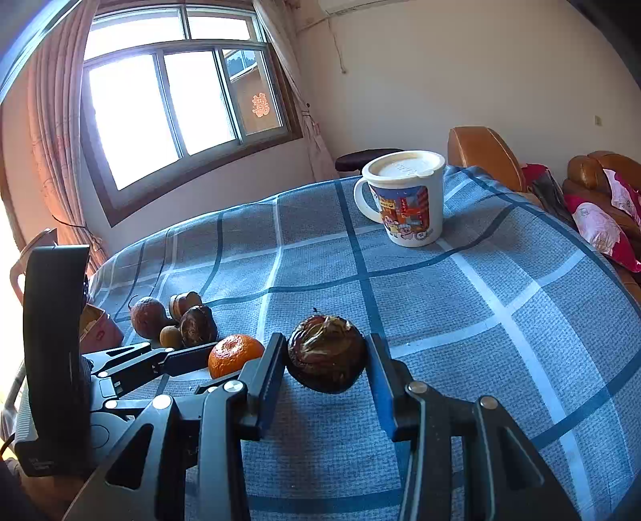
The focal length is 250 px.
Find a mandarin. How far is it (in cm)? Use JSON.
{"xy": [234, 354], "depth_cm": 15.9}
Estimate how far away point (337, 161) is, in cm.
190.8
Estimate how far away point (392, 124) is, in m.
1.926
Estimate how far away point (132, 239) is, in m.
1.009
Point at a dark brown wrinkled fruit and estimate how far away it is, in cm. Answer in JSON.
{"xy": [327, 353], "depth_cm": 10.3}
